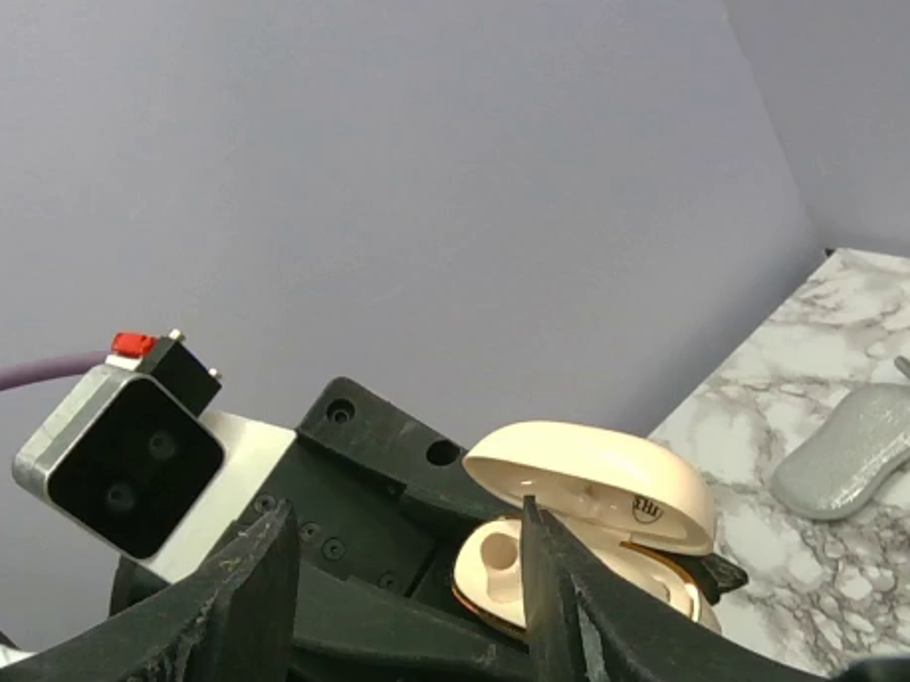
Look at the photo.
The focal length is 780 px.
Where does the cream charging case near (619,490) sit, left or right, with respect to the gripper?
Pretty sure it's right.
